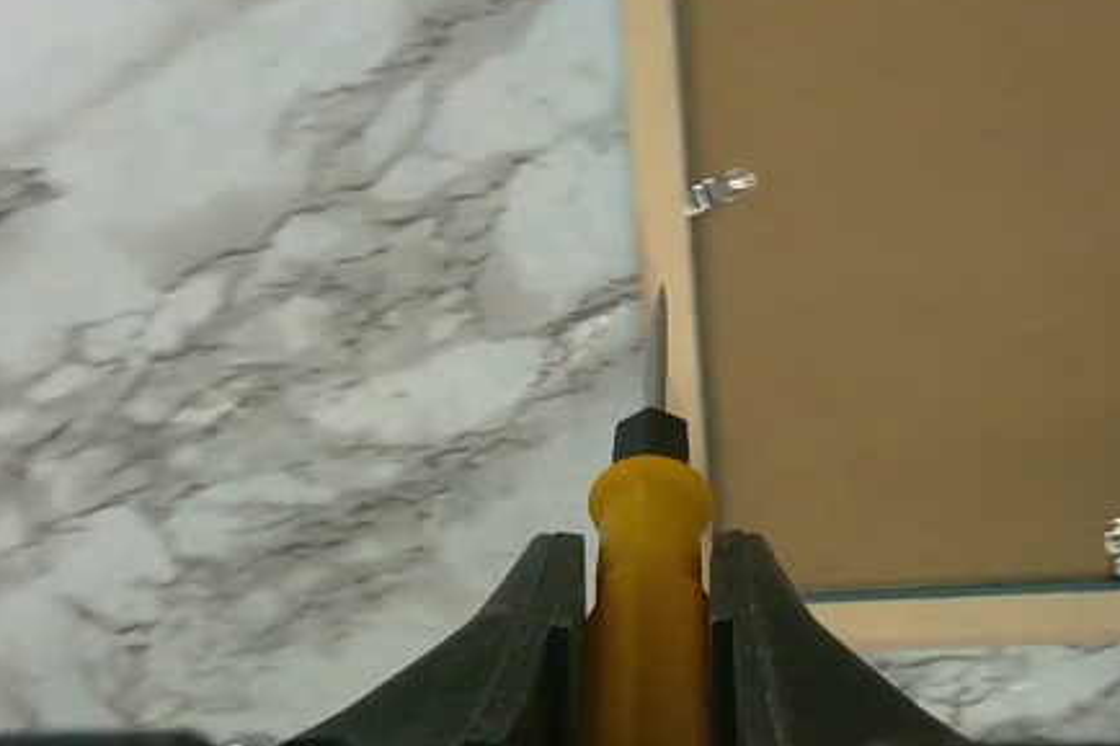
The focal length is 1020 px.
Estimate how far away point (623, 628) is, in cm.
10.6
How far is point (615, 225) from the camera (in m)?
0.299
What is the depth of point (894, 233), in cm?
28.0
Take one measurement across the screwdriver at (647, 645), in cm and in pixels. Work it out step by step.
Actual span ≈ 1.2 cm
Endpoints: (581, 645), (708, 645)
Apparent span = 708 - 581 = 127 px
